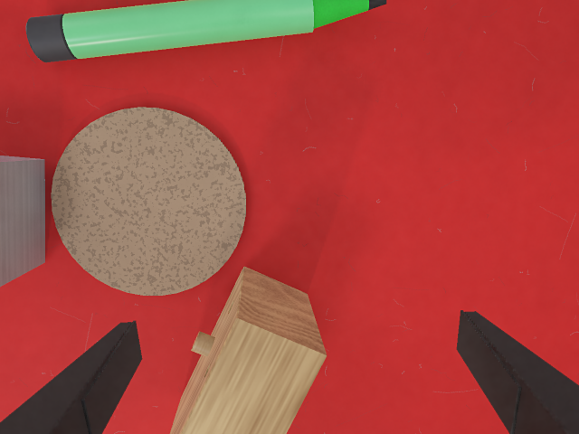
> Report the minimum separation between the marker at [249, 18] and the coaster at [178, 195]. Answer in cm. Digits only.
2
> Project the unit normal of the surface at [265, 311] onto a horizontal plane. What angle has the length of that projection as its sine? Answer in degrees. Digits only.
90
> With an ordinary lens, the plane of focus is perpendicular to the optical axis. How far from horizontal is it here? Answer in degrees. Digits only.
11
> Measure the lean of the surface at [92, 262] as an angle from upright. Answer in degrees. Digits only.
90
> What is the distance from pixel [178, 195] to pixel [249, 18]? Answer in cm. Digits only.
8
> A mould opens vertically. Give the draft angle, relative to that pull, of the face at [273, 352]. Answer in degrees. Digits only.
90
